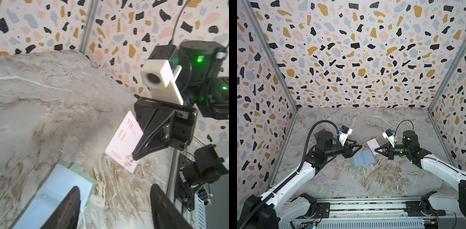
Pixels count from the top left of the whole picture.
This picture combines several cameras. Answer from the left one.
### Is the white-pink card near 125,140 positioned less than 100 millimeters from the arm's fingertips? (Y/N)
Y

